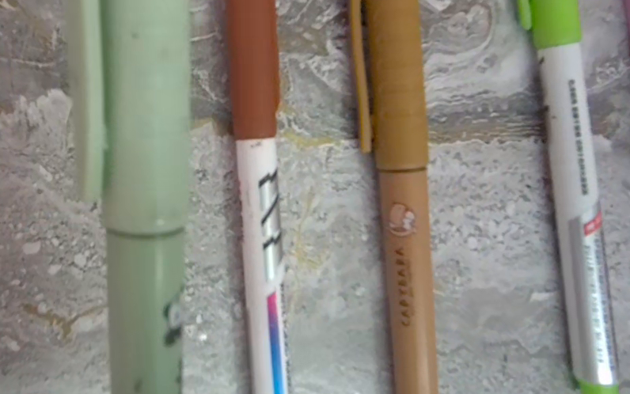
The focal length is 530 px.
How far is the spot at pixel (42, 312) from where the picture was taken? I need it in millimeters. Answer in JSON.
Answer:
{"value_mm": 122}
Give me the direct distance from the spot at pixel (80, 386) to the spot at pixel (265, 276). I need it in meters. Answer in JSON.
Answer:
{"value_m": 0.05}
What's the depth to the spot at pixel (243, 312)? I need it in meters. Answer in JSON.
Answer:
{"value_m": 0.15}
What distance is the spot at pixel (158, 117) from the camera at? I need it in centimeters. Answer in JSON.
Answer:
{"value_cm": 7}
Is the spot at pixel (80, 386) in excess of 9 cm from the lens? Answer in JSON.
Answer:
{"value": true}
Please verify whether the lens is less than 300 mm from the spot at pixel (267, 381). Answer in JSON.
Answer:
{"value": true}
